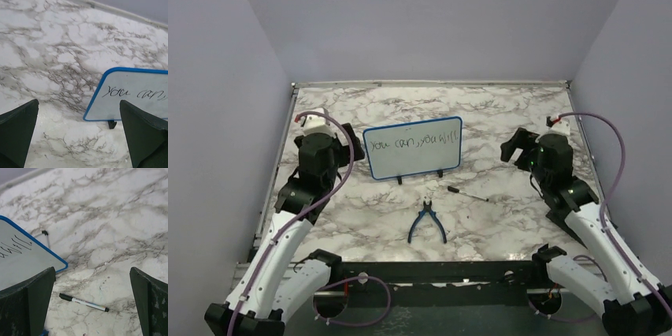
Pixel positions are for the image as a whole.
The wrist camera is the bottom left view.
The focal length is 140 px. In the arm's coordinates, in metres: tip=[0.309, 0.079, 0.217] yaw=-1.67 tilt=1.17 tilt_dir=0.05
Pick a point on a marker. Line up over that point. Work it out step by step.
Marker: pixel (84, 302)
Where the gripper would land: (124, 282)
Offset right in the picture ≈ -0.105 m
Offset up in the picture ≈ -0.048 m
Picture right, in the arm's axes = (cos(yaw), sin(yaw)) = (cos(-1.67), sin(-1.67)) = (-0.099, -0.995)
Picture up, in the arm's axes = (-sin(yaw), cos(yaw)) = (0.995, -0.099)
Move = offset right × picture right + offset up × picture up = -0.105 × (-0.099, -0.995) + (-0.048) × (0.995, -0.099) = (-0.037, 0.109) m
New position = tip + move = (0.309, 0.079) + (-0.037, 0.109) = (0.272, 0.188) m
Length of the move = √((-0.037)² + 0.109²) = 0.115 m
Lined up to begin with (within 0.02 m)? 0.115 ≥ 0.02, so no
